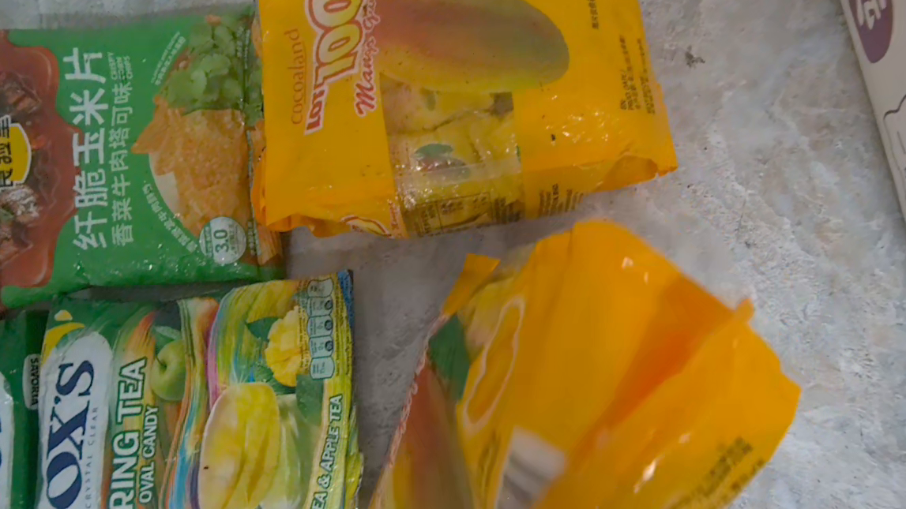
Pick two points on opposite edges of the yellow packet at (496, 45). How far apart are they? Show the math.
True size ≈ 16.5 cm
Opposite edges: (263, 74), (642, 28)
Size in pixels = √((642 − 263)² + (74 − 28)²) = 382 px
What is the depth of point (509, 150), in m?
0.206
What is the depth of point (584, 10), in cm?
21.1
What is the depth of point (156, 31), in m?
0.258
